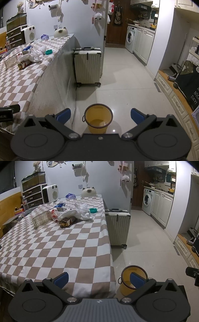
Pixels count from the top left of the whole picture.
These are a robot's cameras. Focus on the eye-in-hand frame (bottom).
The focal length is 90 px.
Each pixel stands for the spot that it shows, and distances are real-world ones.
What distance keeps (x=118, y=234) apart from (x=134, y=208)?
7.404 ft

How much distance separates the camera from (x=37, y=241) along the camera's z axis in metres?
0.322

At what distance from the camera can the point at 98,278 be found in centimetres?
19.9

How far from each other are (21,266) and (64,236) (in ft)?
0.632

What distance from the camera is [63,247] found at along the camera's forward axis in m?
0.285

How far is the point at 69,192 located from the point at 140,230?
5.041 ft

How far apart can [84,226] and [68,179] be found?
3.399 ft

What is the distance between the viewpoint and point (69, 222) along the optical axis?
38.5 centimetres

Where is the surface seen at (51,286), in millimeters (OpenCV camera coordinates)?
(-46, 34, 76)

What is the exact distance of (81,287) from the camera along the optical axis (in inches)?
7.30

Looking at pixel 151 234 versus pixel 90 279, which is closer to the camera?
pixel 90 279

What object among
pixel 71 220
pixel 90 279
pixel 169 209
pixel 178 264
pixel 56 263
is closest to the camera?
pixel 90 279

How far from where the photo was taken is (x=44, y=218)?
0.423 metres

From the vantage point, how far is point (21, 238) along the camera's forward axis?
354 mm

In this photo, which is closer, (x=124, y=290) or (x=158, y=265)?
(x=124, y=290)

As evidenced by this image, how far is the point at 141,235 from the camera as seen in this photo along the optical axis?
1.633 meters

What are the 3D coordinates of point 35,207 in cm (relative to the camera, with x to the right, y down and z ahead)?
(-79.7, -54.9, 87.3)

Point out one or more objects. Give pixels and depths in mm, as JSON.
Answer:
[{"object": "checked-cloth worktop", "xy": [74, 247], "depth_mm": 281}]
